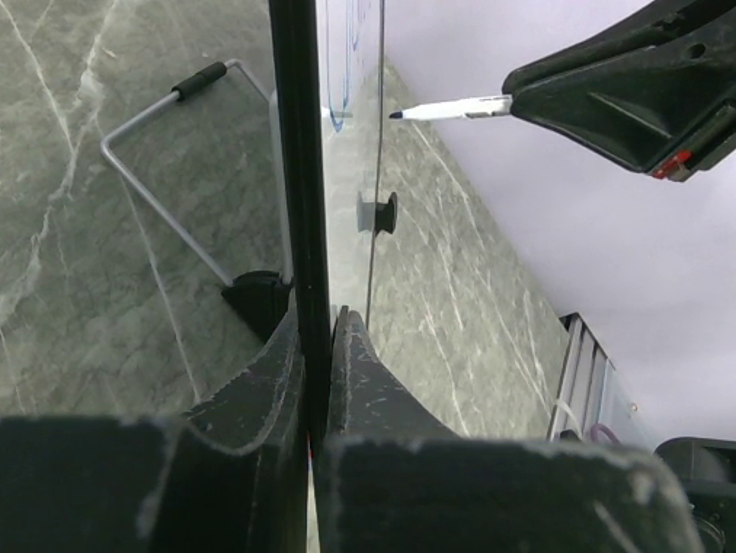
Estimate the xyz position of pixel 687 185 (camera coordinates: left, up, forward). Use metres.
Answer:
(-0.328, 0.094, 0.587)

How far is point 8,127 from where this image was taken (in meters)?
0.26

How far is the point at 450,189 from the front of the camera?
1.941 feet

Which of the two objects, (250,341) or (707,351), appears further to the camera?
(707,351)

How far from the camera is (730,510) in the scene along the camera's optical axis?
0.38 meters

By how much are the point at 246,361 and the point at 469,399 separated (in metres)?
0.22

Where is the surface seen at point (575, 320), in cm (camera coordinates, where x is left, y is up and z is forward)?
(-25.3, -5.4, 70.6)

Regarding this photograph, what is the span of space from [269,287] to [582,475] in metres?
0.29

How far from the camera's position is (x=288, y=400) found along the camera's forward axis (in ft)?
0.29

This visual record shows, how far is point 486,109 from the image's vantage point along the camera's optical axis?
275 mm

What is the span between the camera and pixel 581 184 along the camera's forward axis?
0.63m

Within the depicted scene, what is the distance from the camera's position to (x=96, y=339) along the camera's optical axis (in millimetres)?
259

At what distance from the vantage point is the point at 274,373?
101 mm

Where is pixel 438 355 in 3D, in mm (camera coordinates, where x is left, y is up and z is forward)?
(-56, -63, 459)

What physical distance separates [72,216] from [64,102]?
0.07 meters

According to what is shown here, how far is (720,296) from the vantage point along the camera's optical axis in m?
0.63

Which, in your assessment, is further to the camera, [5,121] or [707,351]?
[707,351]

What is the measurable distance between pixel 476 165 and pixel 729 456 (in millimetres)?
378

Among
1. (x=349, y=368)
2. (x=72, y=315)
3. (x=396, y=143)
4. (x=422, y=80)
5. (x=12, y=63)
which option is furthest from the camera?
(x=422, y=80)

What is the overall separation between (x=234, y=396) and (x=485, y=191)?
61.5cm

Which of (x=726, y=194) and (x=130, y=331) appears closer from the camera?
(x=130, y=331)

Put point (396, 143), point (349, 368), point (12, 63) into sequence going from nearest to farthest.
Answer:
1. point (349, 368)
2. point (12, 63)
3. point (396, 143)

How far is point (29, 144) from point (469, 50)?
0.47 metres
